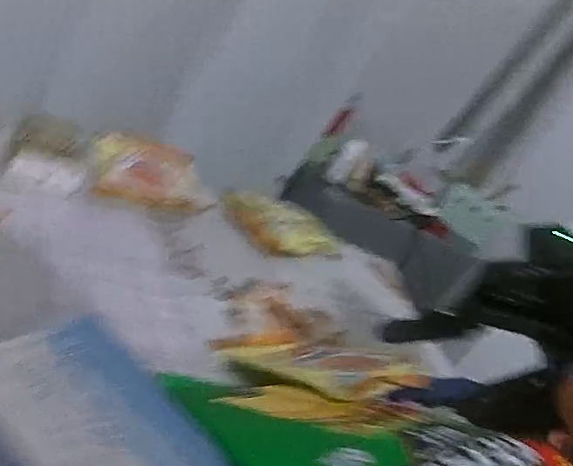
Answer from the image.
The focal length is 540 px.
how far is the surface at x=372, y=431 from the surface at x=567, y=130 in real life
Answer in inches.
58.7 inches.
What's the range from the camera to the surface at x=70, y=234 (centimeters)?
34.0 centimeters.
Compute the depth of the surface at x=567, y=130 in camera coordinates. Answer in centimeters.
141.9 centimeters.
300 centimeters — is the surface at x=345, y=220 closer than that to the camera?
Yes.
